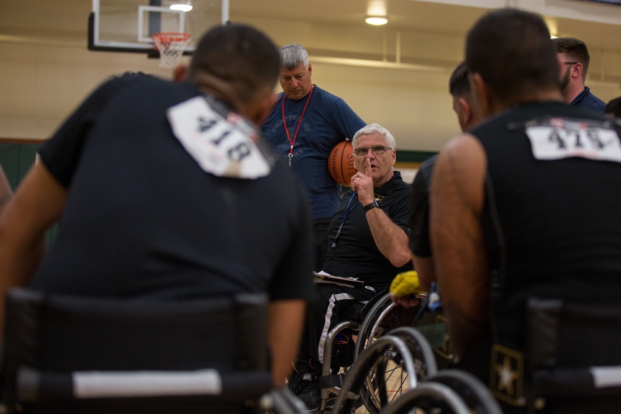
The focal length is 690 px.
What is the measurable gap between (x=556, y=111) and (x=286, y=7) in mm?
6385

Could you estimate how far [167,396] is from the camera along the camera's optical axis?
1.11 m

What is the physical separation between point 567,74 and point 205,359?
9.43 ft

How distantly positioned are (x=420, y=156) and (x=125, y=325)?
8061 mm

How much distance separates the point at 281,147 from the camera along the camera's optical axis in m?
4.03

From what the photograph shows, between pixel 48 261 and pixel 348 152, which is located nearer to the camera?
pixel 48 261

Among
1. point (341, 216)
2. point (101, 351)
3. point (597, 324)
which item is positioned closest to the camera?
point (101, 351)

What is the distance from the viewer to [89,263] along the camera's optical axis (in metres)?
1.15

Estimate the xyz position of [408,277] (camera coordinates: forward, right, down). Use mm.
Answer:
(2107, 299, 215)

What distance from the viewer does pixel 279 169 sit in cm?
129

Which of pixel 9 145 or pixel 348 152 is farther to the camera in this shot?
pixel 9 145

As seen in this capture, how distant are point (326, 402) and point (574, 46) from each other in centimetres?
222

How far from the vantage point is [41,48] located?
24.4 feet

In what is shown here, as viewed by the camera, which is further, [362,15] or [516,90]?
[362,15]

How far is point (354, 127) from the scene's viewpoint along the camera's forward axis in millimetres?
3941

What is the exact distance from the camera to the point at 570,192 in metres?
1.34

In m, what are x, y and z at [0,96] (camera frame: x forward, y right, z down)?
(7.33, -3.30, -1.18)

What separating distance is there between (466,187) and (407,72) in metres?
7.81

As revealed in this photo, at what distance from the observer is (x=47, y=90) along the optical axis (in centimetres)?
747

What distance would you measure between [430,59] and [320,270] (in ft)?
18.4

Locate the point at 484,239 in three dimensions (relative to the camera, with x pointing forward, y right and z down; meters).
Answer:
(1.42, 0.36, 0.07)

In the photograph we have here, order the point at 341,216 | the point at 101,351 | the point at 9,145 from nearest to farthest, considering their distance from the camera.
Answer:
1. the point at 101,351
2. the point at 341,216
3. the point at 9,145

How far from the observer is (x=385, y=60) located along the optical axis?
848cm
